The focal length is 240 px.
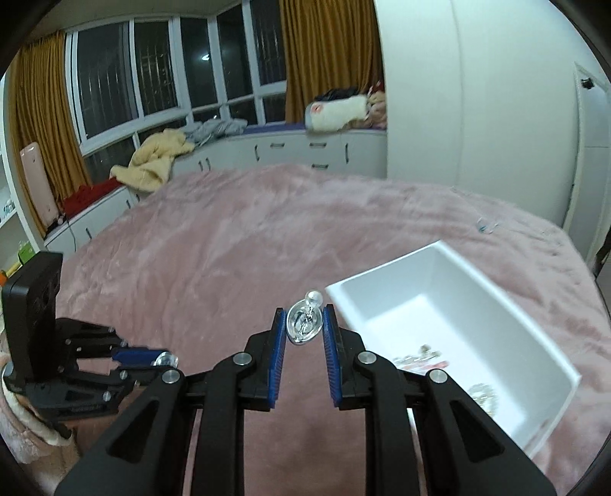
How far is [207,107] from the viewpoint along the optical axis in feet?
7.155

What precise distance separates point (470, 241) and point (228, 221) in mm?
536

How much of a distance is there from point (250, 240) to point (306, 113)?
1.368 meters

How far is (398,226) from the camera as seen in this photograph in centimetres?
49.2

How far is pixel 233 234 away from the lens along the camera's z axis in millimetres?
507

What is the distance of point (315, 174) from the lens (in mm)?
773

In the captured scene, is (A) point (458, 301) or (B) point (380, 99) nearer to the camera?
(A) point (458, 301)

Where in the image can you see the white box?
(513, 308)

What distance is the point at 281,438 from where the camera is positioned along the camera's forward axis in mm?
204

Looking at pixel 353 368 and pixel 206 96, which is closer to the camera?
pixel 353 368

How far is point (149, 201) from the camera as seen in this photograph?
87.6 cm

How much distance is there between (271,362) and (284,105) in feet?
8.347

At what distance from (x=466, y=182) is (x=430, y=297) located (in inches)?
40.46

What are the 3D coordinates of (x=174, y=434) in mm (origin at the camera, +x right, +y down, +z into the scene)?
(-39, 54, 45)

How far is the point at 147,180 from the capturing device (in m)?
1.262

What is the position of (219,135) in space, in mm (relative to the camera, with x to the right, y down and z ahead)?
(-781, -1075, 1843)

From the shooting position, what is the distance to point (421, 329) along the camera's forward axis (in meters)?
0.300

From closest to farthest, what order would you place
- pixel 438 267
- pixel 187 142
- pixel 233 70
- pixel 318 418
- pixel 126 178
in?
pixel 318 418 < pixel 438 267 < pixel 126 178 < pixel 187 142 < pixel 233 70
